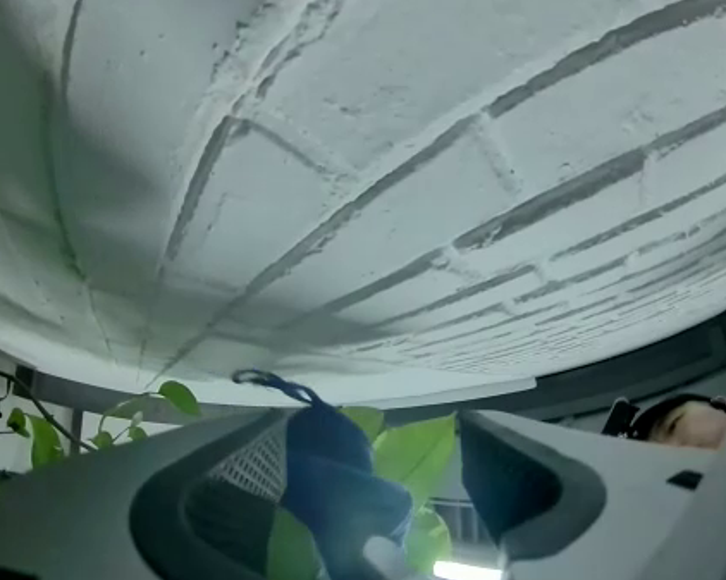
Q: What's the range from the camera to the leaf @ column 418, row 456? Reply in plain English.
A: In this image, the depth of the leaf @ column 418, row 456 is roughly 14.1 inches.
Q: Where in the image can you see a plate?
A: No plate in view, so I can't say.
